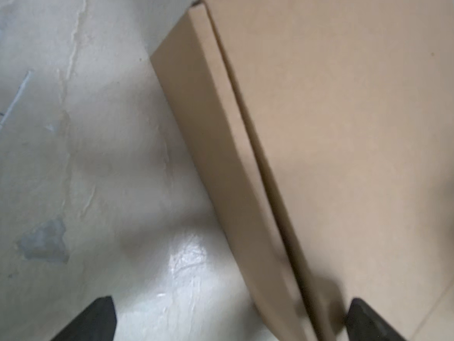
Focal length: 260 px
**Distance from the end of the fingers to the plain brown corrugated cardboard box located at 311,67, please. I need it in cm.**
8.9 cm

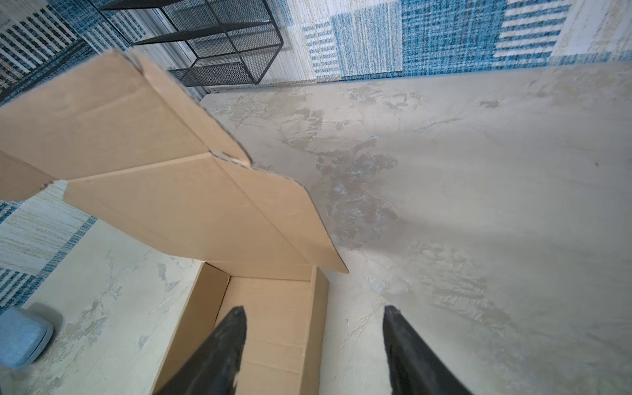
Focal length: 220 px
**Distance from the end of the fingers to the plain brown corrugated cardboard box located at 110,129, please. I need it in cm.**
12.9 cm

